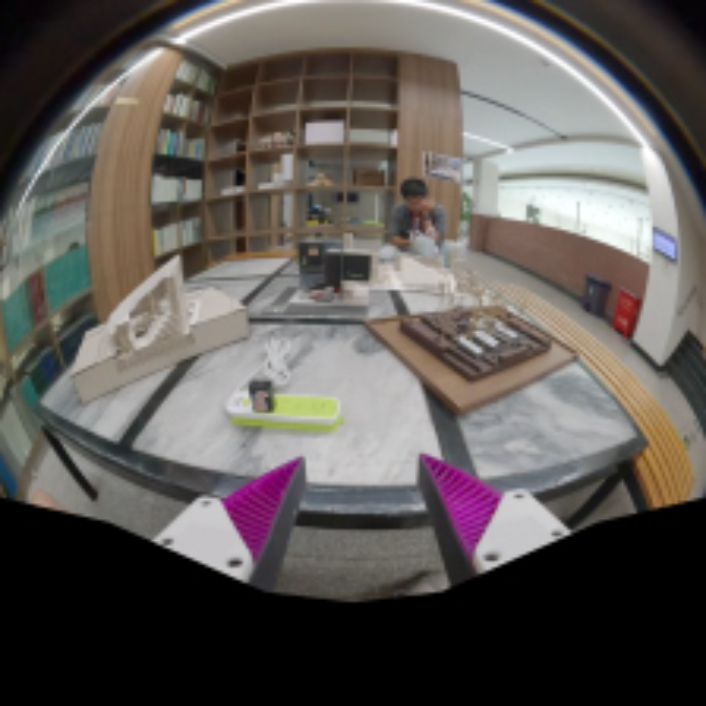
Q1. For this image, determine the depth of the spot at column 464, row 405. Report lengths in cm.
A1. Approx. 48.4 centimetres

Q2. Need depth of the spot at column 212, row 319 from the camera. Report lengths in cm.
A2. Approx. 65.0 centimetres

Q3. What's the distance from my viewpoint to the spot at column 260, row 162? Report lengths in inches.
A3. Approx. 106.7 inches

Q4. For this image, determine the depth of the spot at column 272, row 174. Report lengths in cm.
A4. Approx. 310.7 centimetres

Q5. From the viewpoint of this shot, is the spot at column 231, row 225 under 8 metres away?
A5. Yes

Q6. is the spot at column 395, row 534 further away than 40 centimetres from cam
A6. Yes

